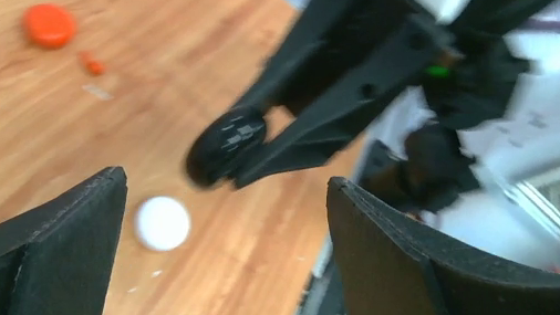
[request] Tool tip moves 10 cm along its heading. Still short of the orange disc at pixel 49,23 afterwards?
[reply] yes
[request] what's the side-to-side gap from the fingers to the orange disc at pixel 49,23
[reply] 178 mm to the left
